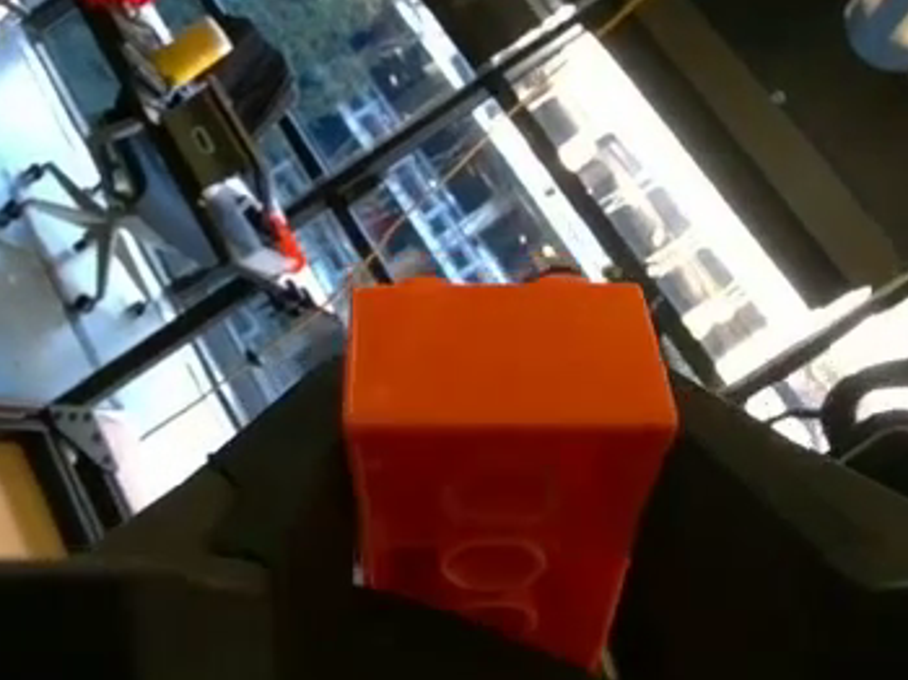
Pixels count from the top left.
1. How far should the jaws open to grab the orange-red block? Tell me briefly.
I'd estimate 30 mm.
